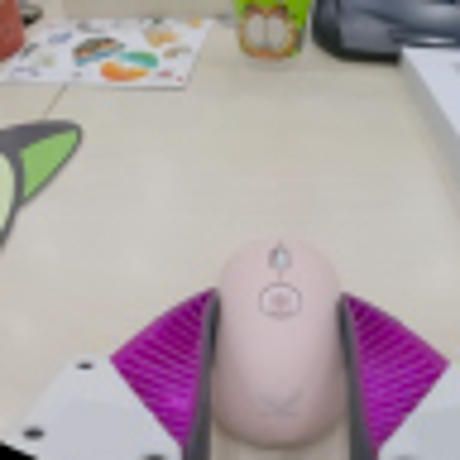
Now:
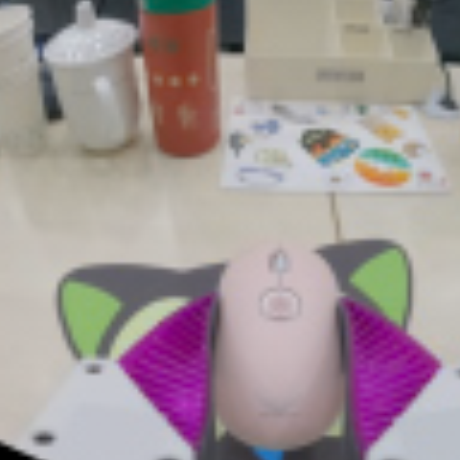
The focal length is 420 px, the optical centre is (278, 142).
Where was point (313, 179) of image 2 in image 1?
[61, 75]
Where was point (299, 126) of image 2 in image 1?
[85, 36]
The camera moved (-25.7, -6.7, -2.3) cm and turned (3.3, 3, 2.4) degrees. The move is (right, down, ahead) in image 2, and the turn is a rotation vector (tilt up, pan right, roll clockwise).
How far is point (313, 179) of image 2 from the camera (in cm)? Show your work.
Same point in image 1: (61, 75)
Lens distortion: too large to triangulate
Depth by eye ≈ 37.0 cm
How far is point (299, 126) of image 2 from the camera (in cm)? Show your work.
Same point in image 1: (85, 36)
Lens distortion: too large to triangulate
Depth by eye ≈ 43.1 cm
